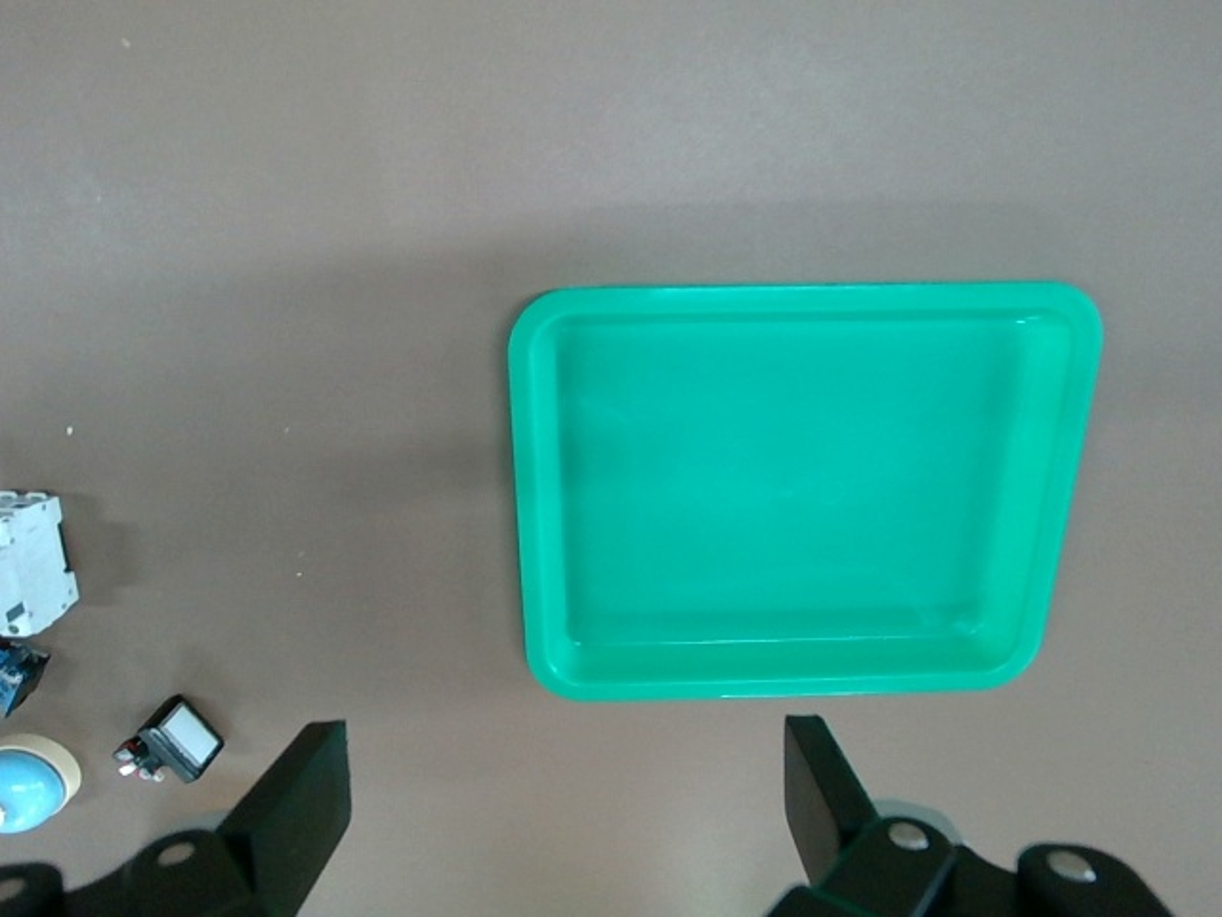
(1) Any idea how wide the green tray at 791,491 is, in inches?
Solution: Looks like 13 inches.
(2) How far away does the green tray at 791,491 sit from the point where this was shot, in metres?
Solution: 0.46 metres or so.
